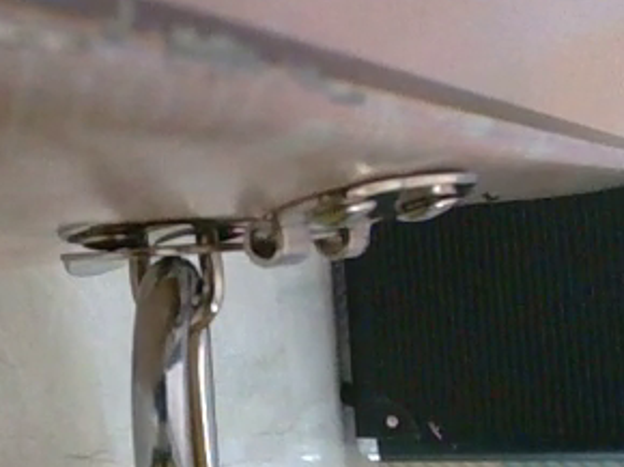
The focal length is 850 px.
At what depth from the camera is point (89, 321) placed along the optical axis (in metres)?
0.234

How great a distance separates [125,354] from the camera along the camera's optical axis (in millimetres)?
252

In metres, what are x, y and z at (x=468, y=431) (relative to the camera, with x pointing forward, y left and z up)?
(0.464, -0.083, -0.107)

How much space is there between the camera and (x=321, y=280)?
47.8 cm

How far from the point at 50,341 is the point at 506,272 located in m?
0.306

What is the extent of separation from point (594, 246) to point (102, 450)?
1.004 ft

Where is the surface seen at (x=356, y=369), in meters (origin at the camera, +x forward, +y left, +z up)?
(0.486, -0.024, -0.078)

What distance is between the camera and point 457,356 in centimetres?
47.0

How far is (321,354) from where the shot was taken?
0.464m

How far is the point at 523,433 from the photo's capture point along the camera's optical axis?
1.492 feet

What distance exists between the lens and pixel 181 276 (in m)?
0.073

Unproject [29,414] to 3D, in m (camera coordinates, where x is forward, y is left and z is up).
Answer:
(0.201, 0.070, -0.045)

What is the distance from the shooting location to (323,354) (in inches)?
18.44

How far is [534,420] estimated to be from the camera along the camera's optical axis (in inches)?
17.87
